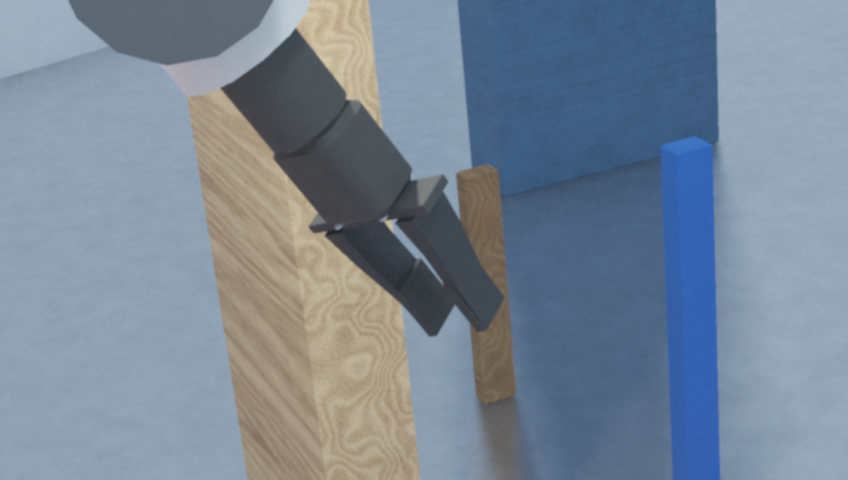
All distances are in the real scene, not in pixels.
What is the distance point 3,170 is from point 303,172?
3.343m

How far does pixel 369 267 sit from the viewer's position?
0.835 m

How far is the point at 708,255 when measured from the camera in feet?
6.747

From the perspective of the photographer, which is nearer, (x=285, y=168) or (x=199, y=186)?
(x=285, y=168)

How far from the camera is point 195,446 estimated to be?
256.1cm

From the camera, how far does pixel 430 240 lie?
79.3 centimetres

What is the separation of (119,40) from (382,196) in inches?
6.39

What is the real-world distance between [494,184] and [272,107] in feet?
5.643

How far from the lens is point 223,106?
1795mm

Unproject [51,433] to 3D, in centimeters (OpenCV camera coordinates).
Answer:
(-63.5, 33.0, 264.9)

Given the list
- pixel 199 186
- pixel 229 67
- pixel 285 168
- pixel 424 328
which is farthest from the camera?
pixel 199 186

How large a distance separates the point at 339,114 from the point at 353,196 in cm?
4.2

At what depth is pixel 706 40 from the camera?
3559mm

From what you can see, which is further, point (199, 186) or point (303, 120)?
point (199, 186)

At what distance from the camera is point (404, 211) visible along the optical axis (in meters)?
0.786

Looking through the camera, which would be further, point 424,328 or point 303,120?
point 424,328

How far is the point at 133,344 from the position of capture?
2944 mm

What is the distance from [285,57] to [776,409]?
6.210 feet

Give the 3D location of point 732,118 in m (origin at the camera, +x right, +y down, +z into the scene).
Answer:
(0.757, -0.298, 3.815)

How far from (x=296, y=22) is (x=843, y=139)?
305.4 cm

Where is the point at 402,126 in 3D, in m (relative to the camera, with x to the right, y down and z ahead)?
(-0.055, -0.292, 3.996)

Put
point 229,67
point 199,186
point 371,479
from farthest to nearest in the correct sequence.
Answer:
1. point 199,186
2. point 371,479
3. point 229,67

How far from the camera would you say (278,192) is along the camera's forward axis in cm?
167.5
